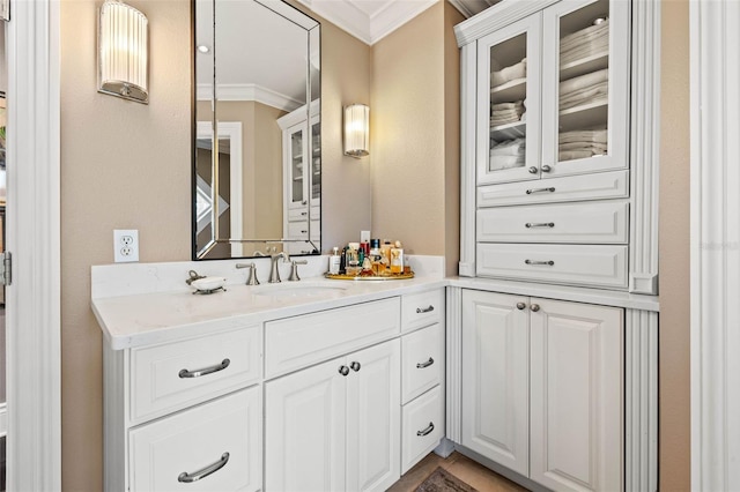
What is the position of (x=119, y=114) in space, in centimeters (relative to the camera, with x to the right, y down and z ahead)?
(-91, -48, 127)

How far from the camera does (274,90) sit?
1.74 m

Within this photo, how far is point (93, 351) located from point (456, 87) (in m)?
2.00

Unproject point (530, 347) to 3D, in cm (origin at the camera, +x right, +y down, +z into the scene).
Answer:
(68, 43, 148)

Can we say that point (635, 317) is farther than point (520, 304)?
No

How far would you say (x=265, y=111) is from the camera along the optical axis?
1.71 metres

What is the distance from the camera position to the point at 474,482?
1.59 m

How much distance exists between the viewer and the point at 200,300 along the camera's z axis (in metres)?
1.19

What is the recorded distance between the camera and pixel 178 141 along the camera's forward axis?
4.64 ft

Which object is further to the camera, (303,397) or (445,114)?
(445,114)

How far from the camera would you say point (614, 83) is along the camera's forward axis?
1.39 metres

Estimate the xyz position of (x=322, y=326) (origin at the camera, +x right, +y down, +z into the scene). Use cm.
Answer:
(-16, 27, 117)

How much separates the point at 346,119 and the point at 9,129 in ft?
4.70

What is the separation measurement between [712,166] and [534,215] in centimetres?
82

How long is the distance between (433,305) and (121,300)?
49.1 inches

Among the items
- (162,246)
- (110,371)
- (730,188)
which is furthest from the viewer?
(162,246)

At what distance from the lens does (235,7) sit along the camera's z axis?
5.21 feet

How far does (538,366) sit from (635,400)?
332 mm

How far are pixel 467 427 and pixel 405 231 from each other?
3.47ft

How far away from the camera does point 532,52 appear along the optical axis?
1.62 m

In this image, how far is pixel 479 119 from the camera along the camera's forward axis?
183 centimetres

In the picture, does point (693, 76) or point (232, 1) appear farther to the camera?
point (232, 1)

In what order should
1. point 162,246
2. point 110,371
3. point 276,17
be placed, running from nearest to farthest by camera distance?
point 110,371
point 162,246
point 276,17
